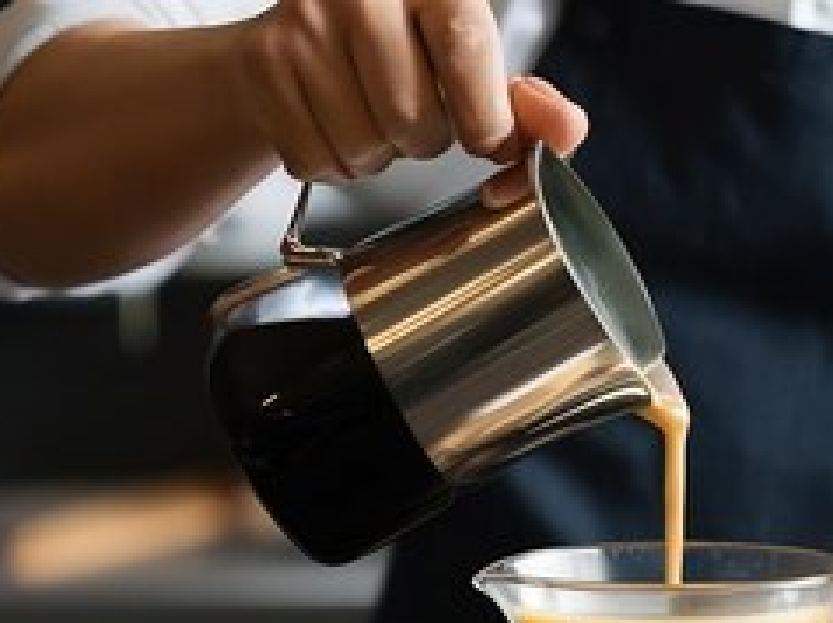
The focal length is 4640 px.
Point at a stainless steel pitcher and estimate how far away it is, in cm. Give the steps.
Pixel: (428, 358)
Endpoints: (236, 449), (631, 260)
Span in pixels = √((631 - 236)² + (449 - 260)²) = 438 px
Real span ≈ 14.9 cm
Distance from the camera = focal length × real span / span in pixels = 4640 × 14.9 / 438 = 157.8 cm
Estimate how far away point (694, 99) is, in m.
1.928
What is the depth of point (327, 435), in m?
1.590
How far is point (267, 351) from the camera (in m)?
1.595
